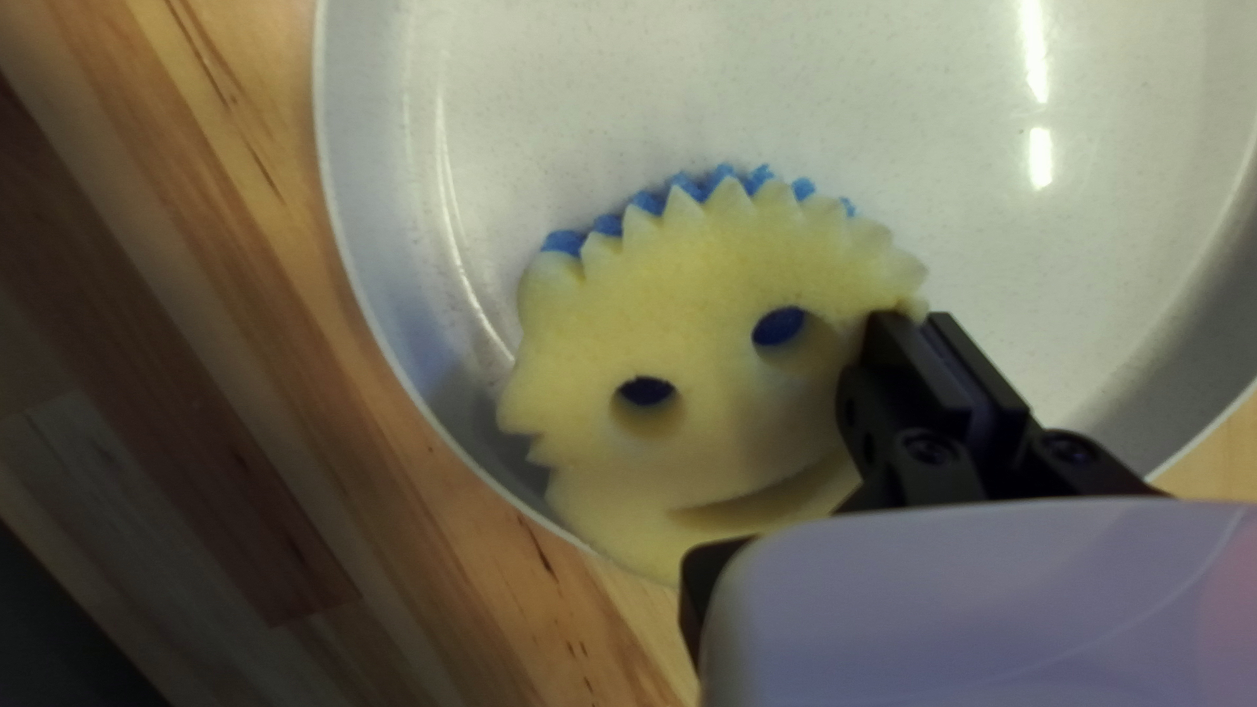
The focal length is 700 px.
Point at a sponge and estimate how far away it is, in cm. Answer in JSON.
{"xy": [694, 290], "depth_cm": 15.1}
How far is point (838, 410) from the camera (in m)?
0.152
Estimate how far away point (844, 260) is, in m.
0.146
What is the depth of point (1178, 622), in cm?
6.6
